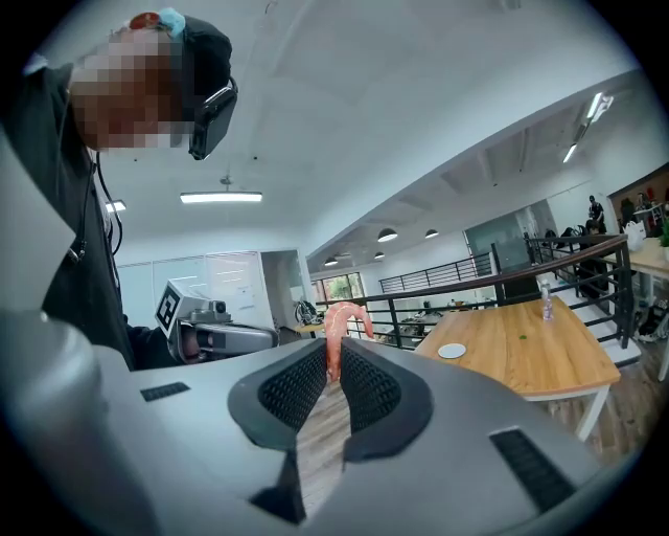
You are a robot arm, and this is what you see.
Question: Does this frame include the plate? True or false?
Answer: true

Question: What's the camera's distance to pixel (386,272) (feet)?
Answer: 26.0 feet

